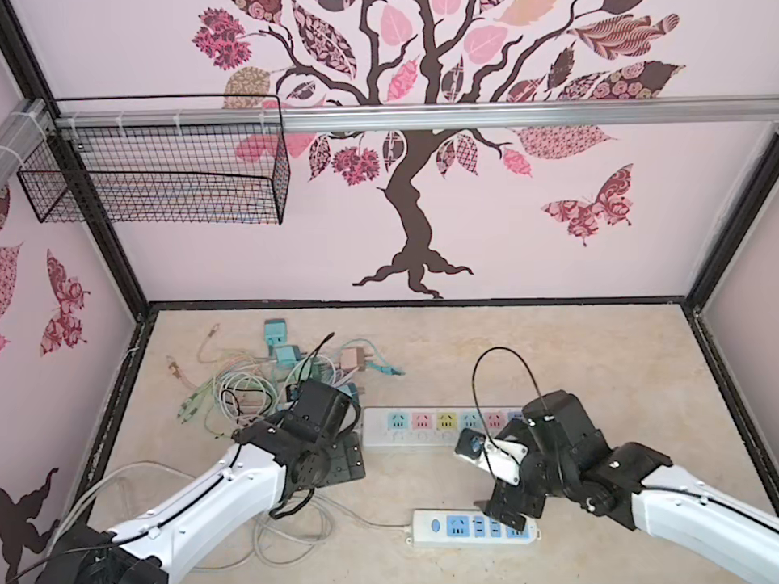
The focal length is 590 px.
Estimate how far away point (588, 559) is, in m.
0.892
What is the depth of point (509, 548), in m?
0.893
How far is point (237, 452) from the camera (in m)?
0.580
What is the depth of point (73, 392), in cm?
100.9
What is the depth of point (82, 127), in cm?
92.4
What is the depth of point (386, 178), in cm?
106.3
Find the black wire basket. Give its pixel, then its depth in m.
(213, 159), 0.968 m
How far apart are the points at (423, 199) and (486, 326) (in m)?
0.283
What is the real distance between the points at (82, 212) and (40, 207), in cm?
17.9
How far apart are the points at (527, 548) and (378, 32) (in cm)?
80.4
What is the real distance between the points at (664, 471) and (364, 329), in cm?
71.7
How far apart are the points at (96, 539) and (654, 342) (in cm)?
105.5
